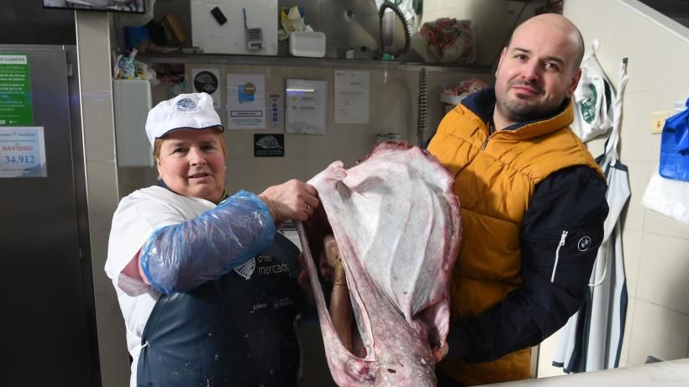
Say the depth of the black sleeve at (542, 269).

Approx. 166 cm

What's the range from the camera to the plastic sleeve protector at (207, 244)?

Approx. 148 cm

Please determine how far apart the black sleeve at (542, 269) and the plastic sleeve protector at (207, 244) are.

Approx. 72 cm

How far is point (666, 167) away from point (224, 357)?

Approx. 163 cm

